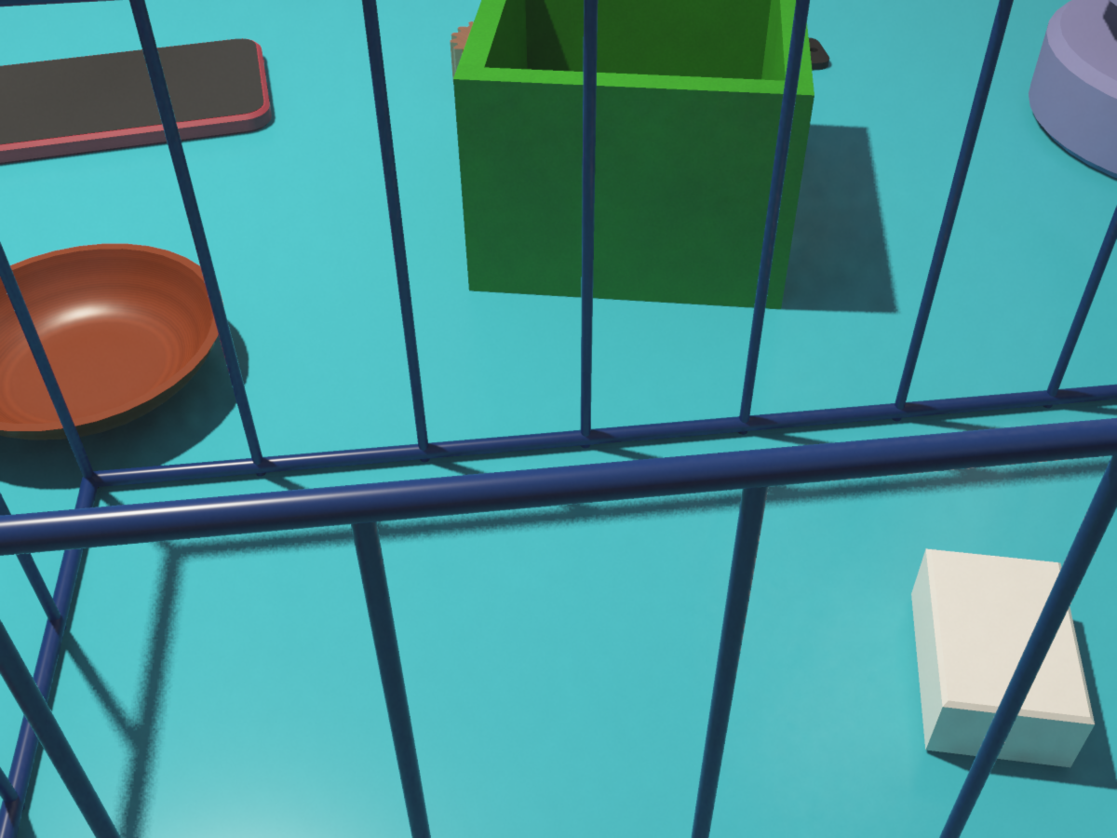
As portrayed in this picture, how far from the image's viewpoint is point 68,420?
314mm

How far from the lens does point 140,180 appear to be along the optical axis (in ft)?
1.478

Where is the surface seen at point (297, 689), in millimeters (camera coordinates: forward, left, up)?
(284, 63, -66)

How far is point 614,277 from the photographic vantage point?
38.8cm

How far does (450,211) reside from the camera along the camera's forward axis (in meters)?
0.433

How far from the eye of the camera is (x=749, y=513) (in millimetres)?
143

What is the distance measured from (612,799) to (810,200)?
0.254 meters

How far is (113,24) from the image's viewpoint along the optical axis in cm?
54.8

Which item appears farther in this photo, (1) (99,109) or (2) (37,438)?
(1) (99,109)

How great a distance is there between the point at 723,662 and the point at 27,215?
1.194ft

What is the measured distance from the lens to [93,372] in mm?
363

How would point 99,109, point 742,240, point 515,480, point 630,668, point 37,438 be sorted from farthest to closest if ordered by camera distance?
point 99,109, point 742,240, point 37,438, point 630,668, point 515,480

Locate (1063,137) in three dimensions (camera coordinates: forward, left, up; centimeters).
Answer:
(45.5, -19.6, 10.9)

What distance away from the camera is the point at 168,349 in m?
0.370

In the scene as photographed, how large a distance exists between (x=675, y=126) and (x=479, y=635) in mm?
160

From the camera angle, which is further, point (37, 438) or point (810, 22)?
point (810, 22)

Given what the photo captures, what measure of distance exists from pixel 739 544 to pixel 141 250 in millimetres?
292

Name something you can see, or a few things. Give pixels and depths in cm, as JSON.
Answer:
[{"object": "bin", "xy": [650, 148], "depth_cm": 35.4}, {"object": "bowl", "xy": [101, 336], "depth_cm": 37.6}]
